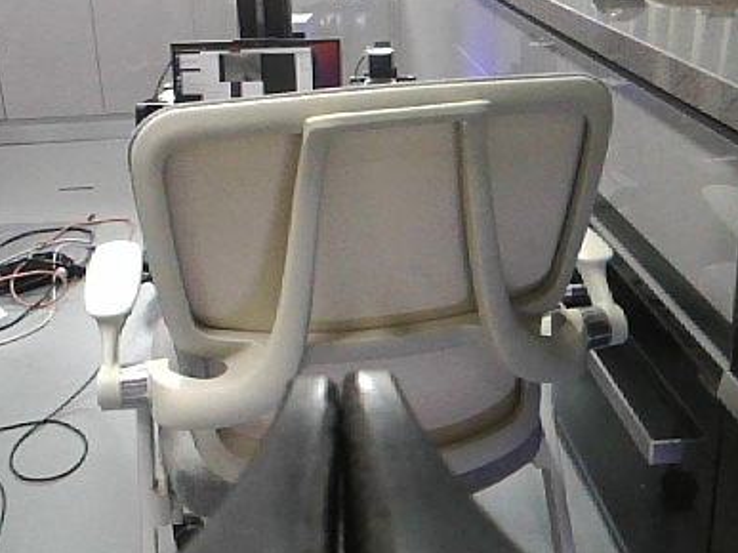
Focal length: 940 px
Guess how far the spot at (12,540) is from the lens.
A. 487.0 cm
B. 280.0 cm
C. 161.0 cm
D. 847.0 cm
C
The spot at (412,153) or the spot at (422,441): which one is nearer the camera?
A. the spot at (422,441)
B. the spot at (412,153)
A
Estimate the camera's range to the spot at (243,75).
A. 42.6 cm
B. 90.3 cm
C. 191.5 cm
C
